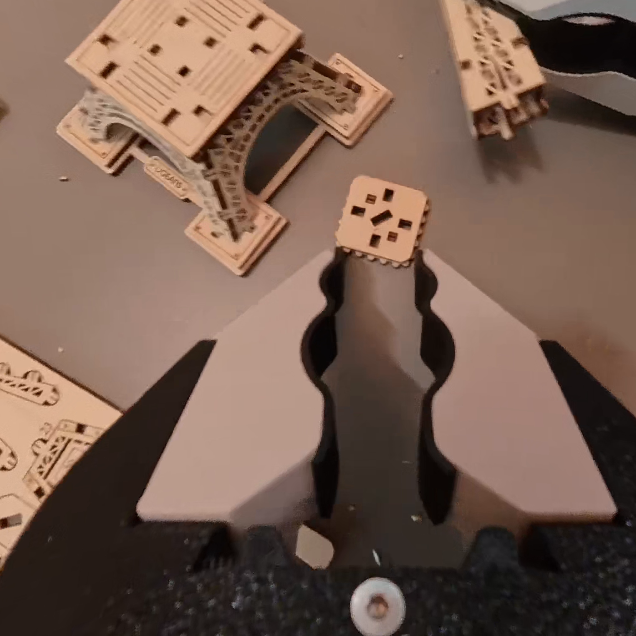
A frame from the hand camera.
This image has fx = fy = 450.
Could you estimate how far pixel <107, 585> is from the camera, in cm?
6.1cm.
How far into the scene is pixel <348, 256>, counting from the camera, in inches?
6.1in.
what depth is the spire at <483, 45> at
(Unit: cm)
11.2cm.
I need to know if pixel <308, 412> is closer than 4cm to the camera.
No.
